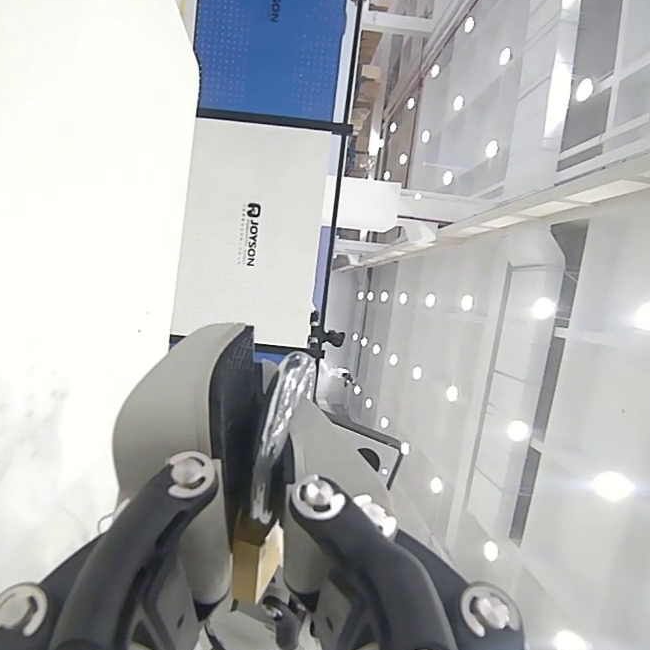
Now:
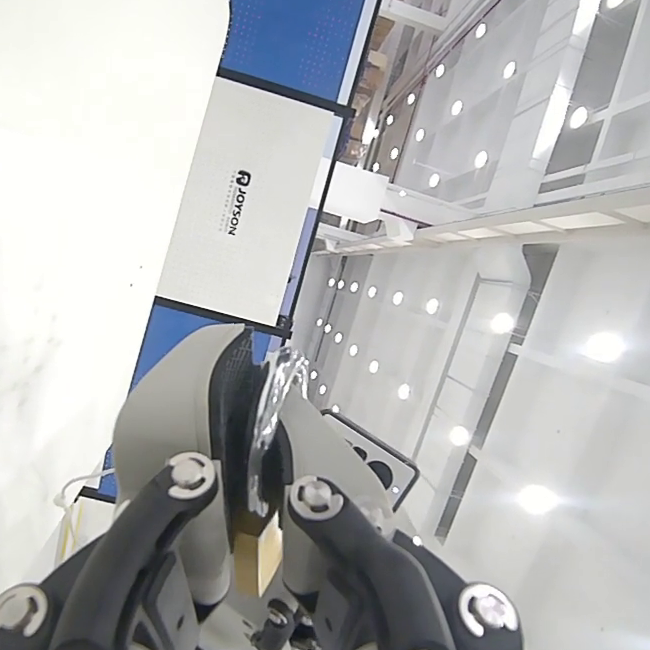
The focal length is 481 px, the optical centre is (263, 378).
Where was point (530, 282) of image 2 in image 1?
[565, 262]
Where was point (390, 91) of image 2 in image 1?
[389, 100]
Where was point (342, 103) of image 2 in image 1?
[338, 121]
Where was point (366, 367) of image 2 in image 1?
[409, 374]
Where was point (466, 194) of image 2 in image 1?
[483, 186]
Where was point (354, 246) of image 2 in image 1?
[377, 256]
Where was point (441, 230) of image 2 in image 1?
[463, 225]
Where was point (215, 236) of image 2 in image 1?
[234, 270]
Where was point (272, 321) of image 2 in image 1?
[303, 343]
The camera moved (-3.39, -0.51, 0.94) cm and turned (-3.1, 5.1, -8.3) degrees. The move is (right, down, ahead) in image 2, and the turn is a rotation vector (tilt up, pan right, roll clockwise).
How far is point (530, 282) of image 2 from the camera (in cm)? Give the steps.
In image 1: (565, 262)
Lens distortion: too large to triangulate
Depth ≈ 737.4 cm
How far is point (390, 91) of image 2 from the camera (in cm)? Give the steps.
In image 1: (389, 100)
Lens distortion: small
Without the rotation = (389, 100) rotated by (3.1, -5.1, 8.3) degrees = (388, 90)
Parallax in x = 388 - 390 = -2 px, too small to triangulate
Depth ≈ 1154.4 cm
